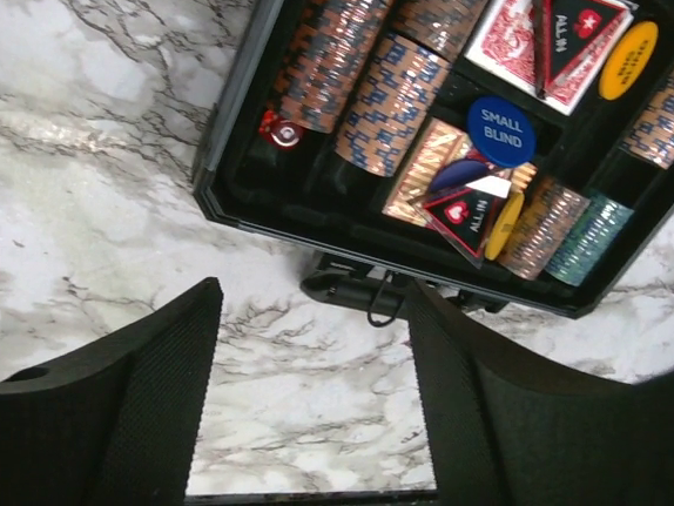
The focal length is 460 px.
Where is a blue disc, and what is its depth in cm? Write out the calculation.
Position in the image: (500, 130)
Edge pixels: (484, 98), (518, 166)
Span in pixels = sqrt((518 - 484)^2 + (166 - 98)^2) = 76 px
True span: about 4.7 cm
Distance from the camera = focal length * true span / span in pixels = 460 * 4.7 / 76 = 28.4 cm
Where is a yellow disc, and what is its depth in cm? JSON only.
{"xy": [631, 54], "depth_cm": 28.2}
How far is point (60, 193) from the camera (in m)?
0.25
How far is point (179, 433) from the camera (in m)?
0.11
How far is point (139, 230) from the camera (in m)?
0.28
